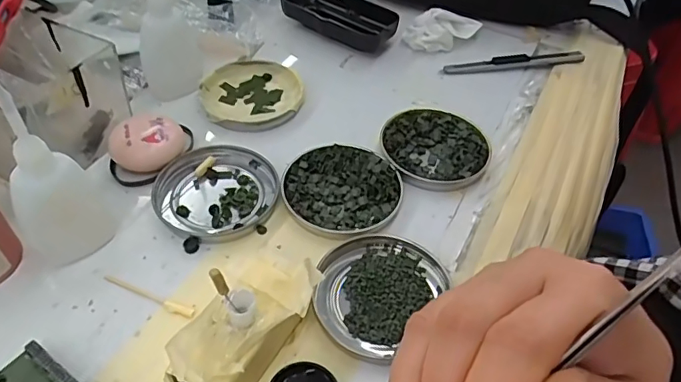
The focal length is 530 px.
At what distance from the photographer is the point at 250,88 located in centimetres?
43.0

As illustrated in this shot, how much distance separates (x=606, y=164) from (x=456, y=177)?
122mm

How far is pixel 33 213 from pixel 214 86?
187 mm

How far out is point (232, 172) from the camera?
1.196 feet

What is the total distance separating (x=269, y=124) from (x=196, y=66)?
8.1 cm

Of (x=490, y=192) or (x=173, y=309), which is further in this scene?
(x=490, y=192)

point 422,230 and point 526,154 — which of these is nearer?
point 422,230

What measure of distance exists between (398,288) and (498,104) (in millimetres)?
212

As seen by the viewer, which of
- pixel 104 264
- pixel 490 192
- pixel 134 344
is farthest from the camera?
pixel 490 192

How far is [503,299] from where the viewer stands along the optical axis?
0.164m

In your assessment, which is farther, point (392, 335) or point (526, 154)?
point (526, 154)

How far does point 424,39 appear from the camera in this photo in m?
0.481

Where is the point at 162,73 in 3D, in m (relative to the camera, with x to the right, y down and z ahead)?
(-0.136, -0.090, 0.402)

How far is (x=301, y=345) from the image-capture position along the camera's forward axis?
0.280 m

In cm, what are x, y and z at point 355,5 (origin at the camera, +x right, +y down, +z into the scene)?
(1.4, -17.5, 49.6)

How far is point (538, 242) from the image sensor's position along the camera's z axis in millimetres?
340

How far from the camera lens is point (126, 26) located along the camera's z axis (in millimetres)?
468

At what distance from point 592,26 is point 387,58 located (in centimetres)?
21.5

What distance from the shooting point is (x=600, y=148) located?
0.401 meters

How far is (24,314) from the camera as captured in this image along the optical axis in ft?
0.940

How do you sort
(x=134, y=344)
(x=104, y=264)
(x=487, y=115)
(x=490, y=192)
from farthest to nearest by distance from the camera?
(x=487, y=115) > (x=490, y=192) > (x=104, y=264) > (x=134, y=344)

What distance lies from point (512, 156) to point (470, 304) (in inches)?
10.02

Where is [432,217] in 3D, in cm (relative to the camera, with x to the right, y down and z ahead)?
(6.1, 1.8, 34.9)
